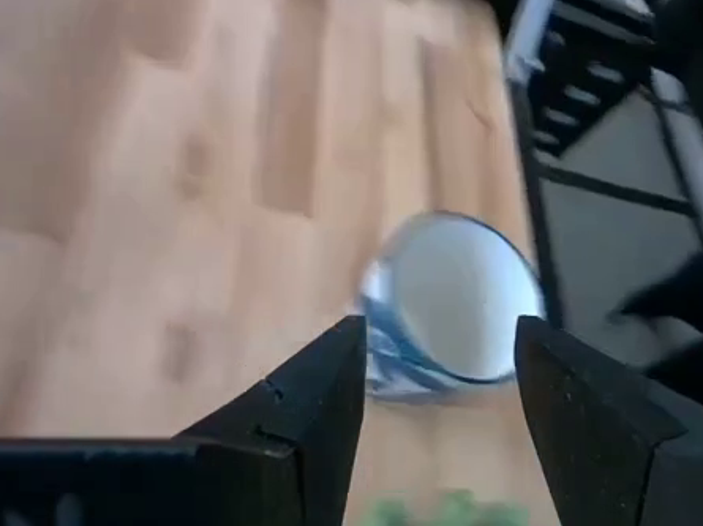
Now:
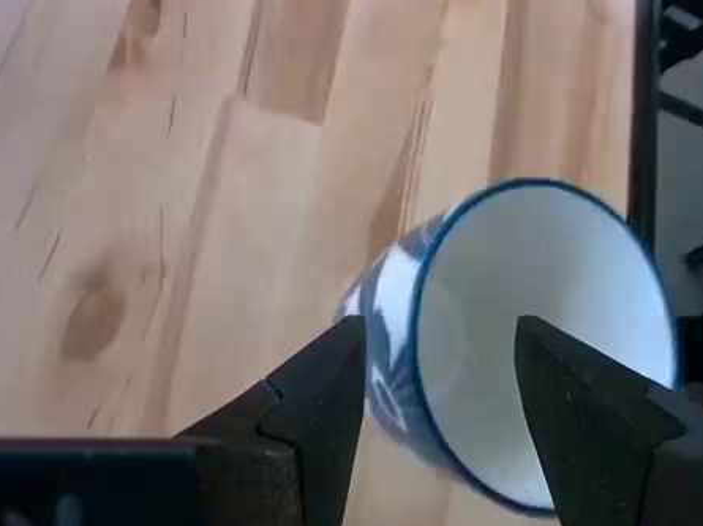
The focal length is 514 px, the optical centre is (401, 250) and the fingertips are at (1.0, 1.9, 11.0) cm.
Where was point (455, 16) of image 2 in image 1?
[388, 135]
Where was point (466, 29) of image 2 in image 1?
[397, 142]
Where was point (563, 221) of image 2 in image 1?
[477, 250]
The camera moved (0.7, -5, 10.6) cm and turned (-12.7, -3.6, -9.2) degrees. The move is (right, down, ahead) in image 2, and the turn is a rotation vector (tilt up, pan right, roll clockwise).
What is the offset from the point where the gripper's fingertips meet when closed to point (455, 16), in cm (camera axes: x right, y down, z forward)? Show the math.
Match in image 1: (388, 135)
Lens distortion: small
Corrected for the turn = (388, 135) rotated by (12.7, 3.6, 9.2) degrees = (450, 9)
Shift in y = 9 - 16 = -7 px, too small to triangulate
Depth ≈ 27.3 cm
Right of the camera = (x - centre x) × depth / focal length = (455 - 401) × 27.3 / 514 = 2.9 cm
Down from the camera = (y - centre y) × depth / focal length = (16 - 250) × 27.3 / 514 = -12.4 cm
Offset = (right, down, depth) - fingertips = (2.9, -12.4, 27.3) - (1.0, 1.9, 11.0) = (1.9, -14.3, 16.3) cm
Between the fingers? no
